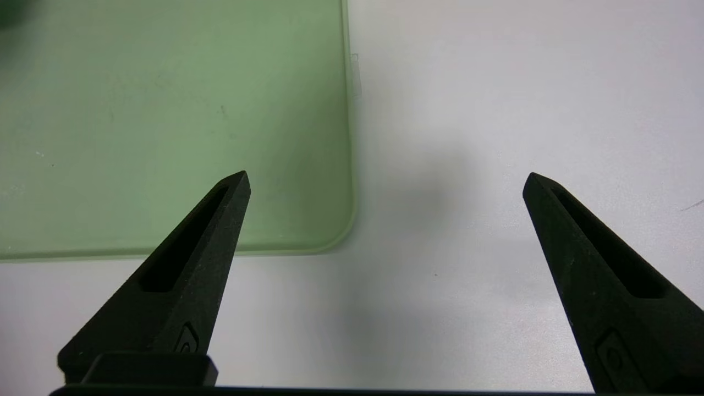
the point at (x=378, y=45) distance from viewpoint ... 0.25 m
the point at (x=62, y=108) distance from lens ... 0.33 m
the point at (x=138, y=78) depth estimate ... 0.30 m
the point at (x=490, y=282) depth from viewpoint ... 0.23 m
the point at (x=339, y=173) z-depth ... 0.25 m
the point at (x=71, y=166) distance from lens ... 0.32 m
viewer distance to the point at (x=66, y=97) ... 0.32 m
